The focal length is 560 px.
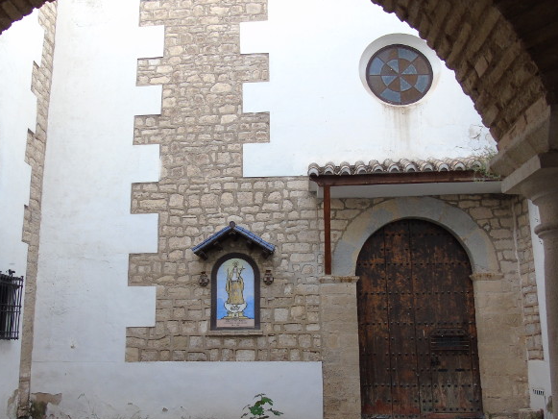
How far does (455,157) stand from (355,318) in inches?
97.3

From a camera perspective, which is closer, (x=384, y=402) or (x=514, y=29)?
(x=514, y=29)

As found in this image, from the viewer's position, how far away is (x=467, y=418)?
676 centimetres

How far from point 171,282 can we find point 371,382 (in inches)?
111

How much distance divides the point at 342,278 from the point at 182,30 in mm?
4114

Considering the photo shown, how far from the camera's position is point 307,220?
7.30 meters

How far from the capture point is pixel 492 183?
6.80m

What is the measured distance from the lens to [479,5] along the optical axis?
249 cm

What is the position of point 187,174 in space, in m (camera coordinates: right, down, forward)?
(-1.22, -0.47, 7.53)

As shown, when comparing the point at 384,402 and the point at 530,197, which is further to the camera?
the point at 384,402

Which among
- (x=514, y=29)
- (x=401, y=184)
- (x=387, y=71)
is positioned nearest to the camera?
(x=514, y=29)

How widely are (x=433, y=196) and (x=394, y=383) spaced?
2407 mm

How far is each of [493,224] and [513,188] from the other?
16.2 feet

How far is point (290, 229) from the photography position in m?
7.28

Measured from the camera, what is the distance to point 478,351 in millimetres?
6972

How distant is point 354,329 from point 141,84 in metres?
4.41

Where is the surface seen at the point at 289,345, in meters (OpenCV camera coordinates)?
(0.13, 1.69, 6.96)

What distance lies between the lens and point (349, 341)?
6.92 metres

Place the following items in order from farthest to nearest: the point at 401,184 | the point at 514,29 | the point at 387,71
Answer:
the point at 387,71, the point at 401,184, the point at 514,29

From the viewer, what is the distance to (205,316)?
7.11m

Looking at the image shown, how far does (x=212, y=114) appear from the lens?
768cm

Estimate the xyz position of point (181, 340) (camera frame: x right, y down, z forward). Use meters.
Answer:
(-1.23, 1.66, 7.06)

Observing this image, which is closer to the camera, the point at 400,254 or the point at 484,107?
the point at 484,107
